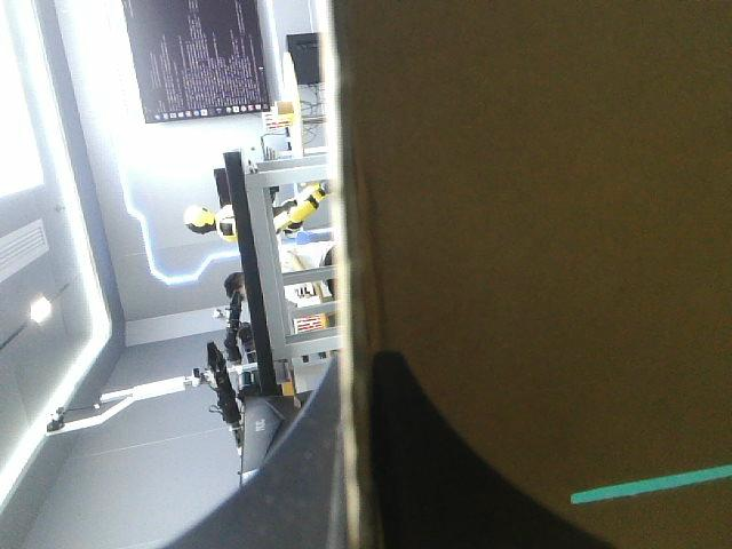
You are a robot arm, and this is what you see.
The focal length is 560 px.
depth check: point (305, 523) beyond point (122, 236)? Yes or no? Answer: no
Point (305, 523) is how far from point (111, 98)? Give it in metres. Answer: 4.59 m
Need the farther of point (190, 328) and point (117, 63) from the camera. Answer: point (190, 328)
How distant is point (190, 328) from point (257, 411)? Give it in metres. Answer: 3.37 m
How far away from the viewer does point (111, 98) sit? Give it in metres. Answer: 4.13 m
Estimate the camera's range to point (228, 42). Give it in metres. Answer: 4.08 m
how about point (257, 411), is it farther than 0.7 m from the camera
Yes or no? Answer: yes
